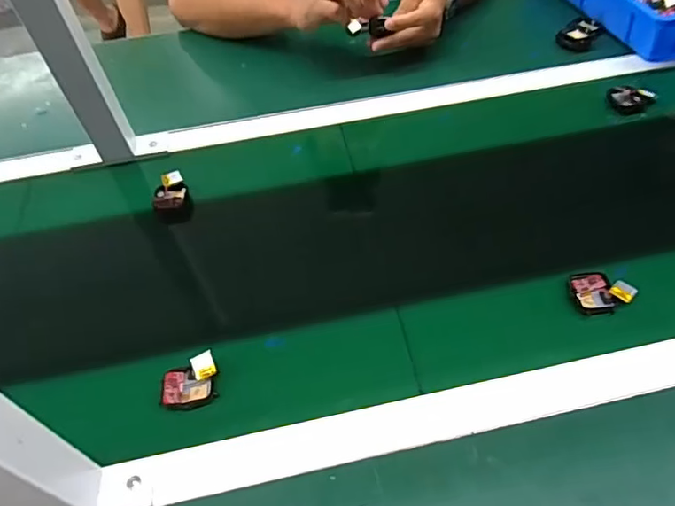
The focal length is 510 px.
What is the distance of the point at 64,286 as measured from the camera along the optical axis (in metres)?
0.806

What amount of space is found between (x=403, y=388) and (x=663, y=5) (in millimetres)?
750

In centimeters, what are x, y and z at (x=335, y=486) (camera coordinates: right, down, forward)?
(-0.1, 17.5, 36.6)

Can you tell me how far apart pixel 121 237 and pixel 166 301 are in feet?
0.415

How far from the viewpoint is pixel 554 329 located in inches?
17.47

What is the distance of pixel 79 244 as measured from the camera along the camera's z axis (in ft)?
2.642

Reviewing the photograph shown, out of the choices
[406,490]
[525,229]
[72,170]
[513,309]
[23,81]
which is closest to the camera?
[406,490]

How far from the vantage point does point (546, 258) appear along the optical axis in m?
0.574

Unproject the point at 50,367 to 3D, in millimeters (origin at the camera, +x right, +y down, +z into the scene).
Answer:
(-430, 180, 803)

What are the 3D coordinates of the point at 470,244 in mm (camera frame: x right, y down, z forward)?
(169, -7, 635)

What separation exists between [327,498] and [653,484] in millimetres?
238

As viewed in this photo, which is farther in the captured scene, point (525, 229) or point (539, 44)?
point (539, 44)

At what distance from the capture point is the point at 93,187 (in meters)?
0.692

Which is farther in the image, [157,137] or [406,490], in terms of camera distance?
[157,137]

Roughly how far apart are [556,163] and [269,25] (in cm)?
47.0

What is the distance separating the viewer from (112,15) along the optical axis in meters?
2.256

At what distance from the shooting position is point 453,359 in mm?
436

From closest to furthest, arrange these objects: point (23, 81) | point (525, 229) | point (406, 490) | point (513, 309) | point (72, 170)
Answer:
point (406, 490)
point (513, 309)
point (525, 229)
point (72, 170)
point (23, 81)

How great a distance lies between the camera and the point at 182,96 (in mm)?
960

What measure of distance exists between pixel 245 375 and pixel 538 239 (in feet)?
1.186

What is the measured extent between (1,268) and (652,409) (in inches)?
31.30

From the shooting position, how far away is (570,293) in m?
0.460

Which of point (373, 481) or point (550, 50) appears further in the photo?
point (550, 50)
